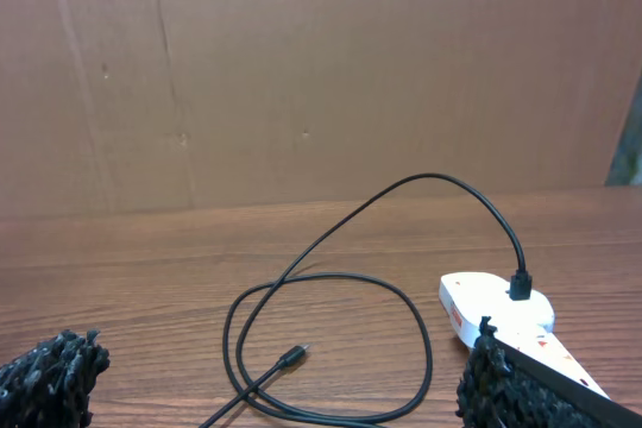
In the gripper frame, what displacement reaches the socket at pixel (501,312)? It's 0.162 metres right, 0.115 metres down and 0.159 metres forward.
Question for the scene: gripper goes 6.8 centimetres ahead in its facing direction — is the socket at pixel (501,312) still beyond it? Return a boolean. true
